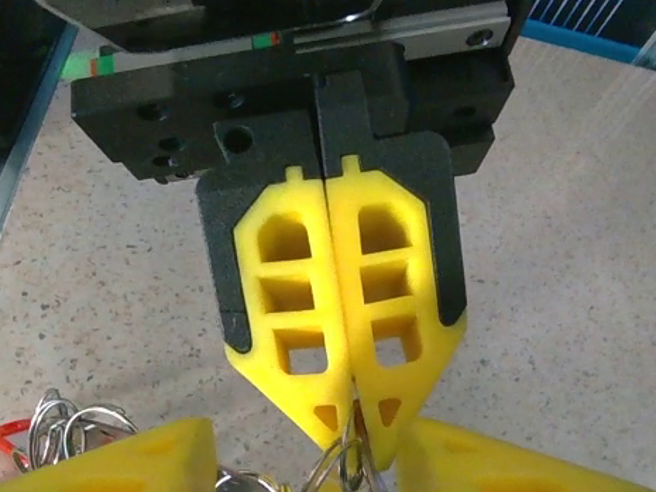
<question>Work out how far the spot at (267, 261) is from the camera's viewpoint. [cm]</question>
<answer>11.7 cm or so.</answer>
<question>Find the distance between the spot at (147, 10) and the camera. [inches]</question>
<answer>3.1 in.</answer>
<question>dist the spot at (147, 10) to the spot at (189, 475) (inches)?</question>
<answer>Somewhere around 2.6 in.</answer>
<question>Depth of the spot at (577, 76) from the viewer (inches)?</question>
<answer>25.8 in, roughly.</answer>
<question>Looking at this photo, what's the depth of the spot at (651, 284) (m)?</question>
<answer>0.436 m, roughly.</answer>
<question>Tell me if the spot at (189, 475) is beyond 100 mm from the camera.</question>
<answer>no</answer>
